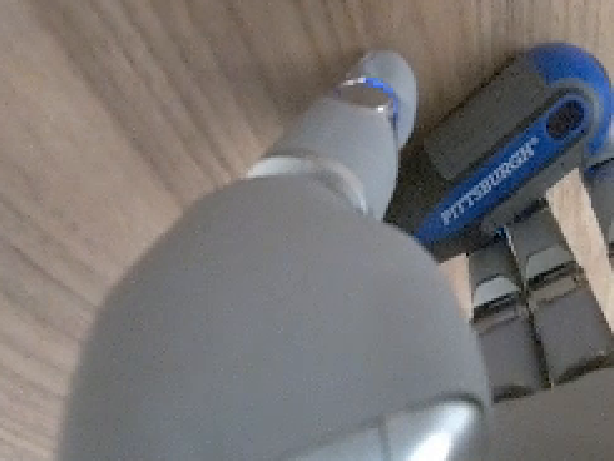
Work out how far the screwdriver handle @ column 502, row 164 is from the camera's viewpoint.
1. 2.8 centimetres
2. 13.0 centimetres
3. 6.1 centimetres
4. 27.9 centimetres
2
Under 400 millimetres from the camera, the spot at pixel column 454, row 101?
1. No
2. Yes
2
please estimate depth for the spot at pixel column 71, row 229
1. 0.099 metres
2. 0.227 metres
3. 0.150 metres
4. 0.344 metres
3
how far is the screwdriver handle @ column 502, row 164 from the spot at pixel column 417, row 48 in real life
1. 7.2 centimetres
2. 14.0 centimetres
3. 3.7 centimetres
3
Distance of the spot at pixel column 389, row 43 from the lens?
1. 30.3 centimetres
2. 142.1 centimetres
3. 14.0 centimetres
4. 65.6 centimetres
3
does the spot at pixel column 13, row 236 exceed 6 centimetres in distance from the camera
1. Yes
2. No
1
